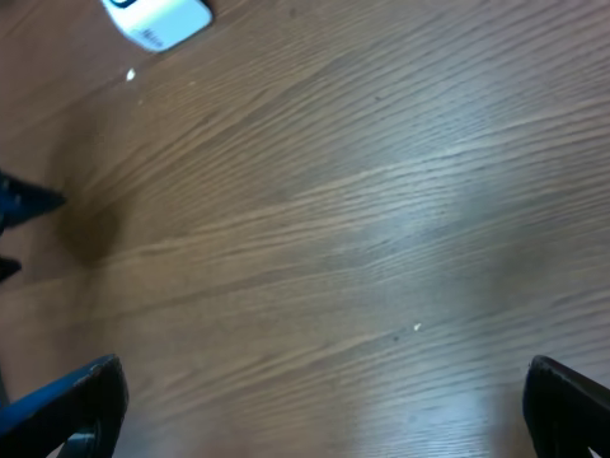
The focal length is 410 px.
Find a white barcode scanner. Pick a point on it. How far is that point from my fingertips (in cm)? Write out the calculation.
Where the fingertips would meet: pixel (321, 378), depth ~ 9.5 cm
White barcode scanner: pixel (158, 23), depth ~ 43.9 cm
Ahead = object depth - fingertip depth = 43.9 - 9.5 = 34.4 cm
Right of the fingertips ~ -17.6 cm
Down from the fingertips ~ -25.3 cm
Distance = sqrt(ahead**2 + right**2 + down**2) = sqrt(34.4**2 + (-17.6)**2 + (-25.3)**2) = 46.2 cm
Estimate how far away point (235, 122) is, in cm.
46.4
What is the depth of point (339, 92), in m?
0.424
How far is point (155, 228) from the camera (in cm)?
50.9
